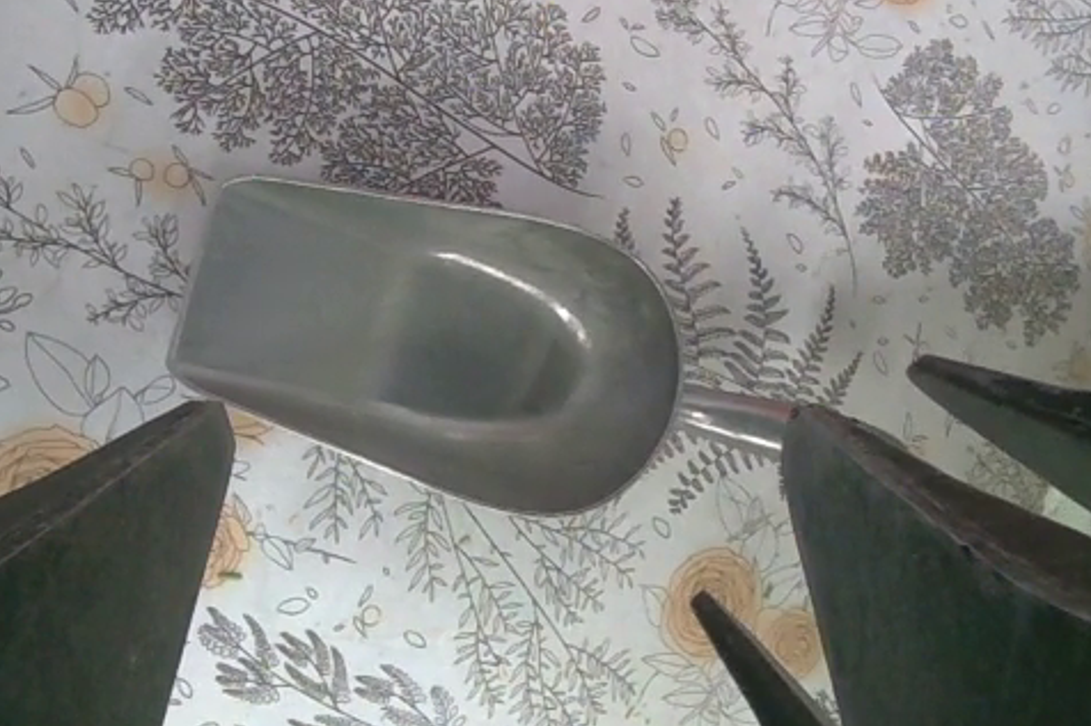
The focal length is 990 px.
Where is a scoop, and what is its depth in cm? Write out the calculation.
Position in the image: (441, 333)
Edge pixels: (442, 490), (533, 219)
Apparent size = sqrt((533 - 442)^2 + (490 - 219)^2) = 286 px
True size ≈ 8.4 cm
Distance = focal length * true size / apparent size = 990 * 8.4 / 286 = 29.1 cm
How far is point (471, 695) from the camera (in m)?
0.308
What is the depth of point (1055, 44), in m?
0.388
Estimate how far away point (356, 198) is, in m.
0.282
